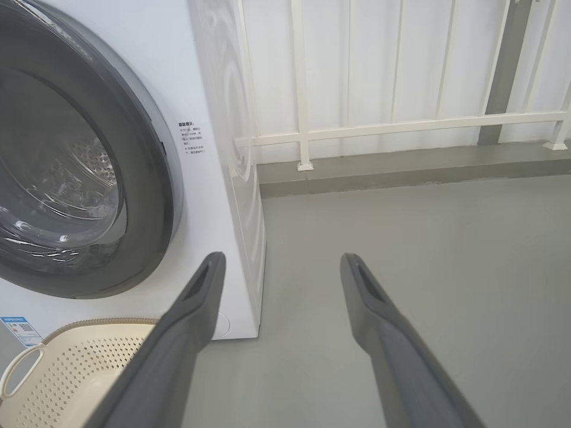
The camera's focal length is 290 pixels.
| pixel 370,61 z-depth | 107.1 cm |
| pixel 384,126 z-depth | 114.3 cm |
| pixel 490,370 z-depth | 52.0 cm |
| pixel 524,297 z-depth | 64.4 cm |
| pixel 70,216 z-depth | 49.0 cm |
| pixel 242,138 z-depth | 60.7 cm |
